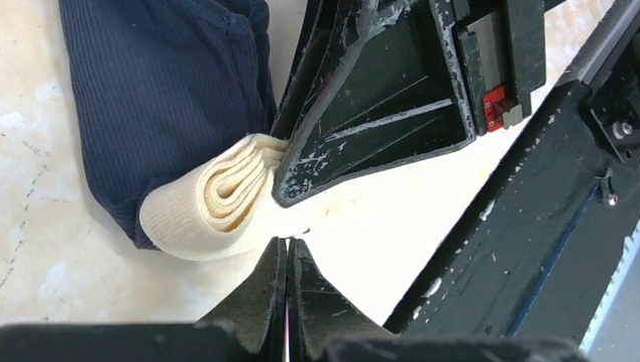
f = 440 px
Estimate depth: the spot at pixel (7, 203). Answer: 15.0 centimetres.
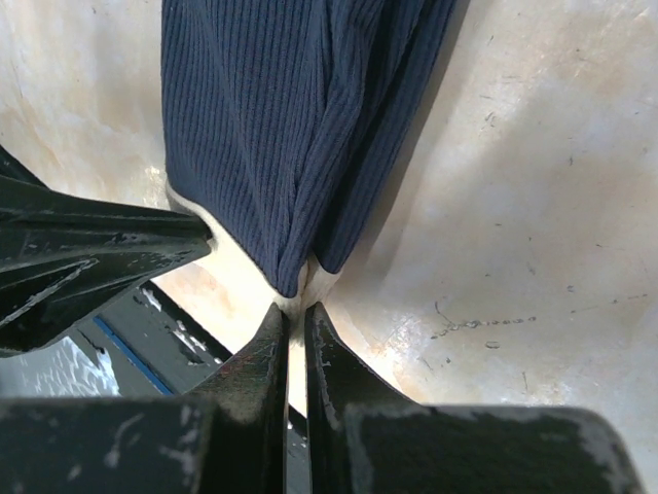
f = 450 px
Estimate depth: the spot at pixel (526, 459). Answer: 3.1 centimetres.
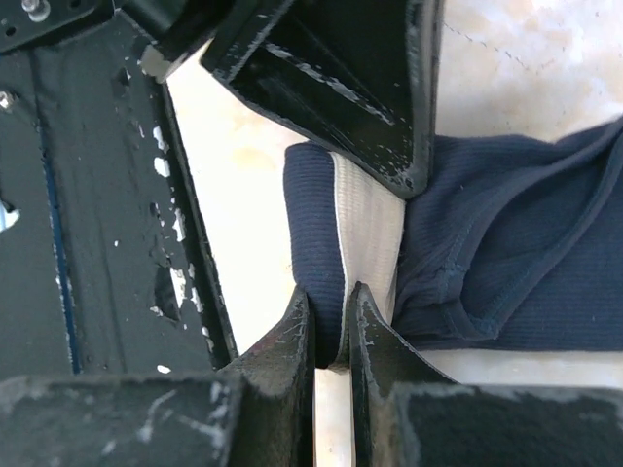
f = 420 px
Estimate depth: the spot at pixel (469, 108). Answer: 18.1 centimetres.
